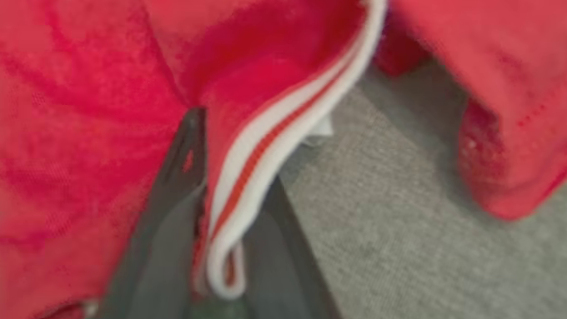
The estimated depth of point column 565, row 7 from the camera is 11.1 cm.
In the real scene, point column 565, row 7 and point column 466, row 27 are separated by 3.0 cm, point to point.
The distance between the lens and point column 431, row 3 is 10.3 cm.
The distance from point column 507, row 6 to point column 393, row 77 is 3.2 cm.
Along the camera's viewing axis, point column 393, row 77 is 11.9 cm out.
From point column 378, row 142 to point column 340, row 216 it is 2.2 cm.
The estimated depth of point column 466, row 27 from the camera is 10.3 cm.
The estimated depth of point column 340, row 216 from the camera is 10.3 cm.
